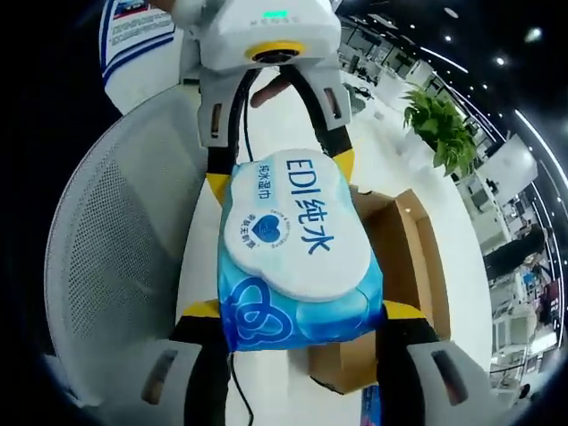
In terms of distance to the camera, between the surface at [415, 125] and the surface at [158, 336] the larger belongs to the surface at [415, 125].
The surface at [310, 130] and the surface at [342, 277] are 19.5 in apart.
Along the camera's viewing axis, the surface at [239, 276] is 3.2 in out.
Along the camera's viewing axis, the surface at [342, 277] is 2.9 in out.
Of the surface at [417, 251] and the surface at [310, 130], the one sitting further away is the surface at [310, 130].
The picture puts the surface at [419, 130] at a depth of 19.1 in.
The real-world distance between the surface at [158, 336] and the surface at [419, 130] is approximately 33.1 in.
